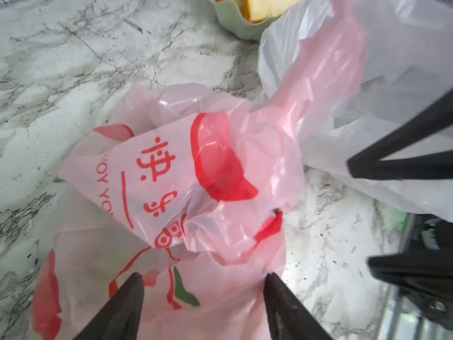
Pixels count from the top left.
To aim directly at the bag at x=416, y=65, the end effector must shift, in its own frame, up.
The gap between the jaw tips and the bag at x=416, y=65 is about 37cm.
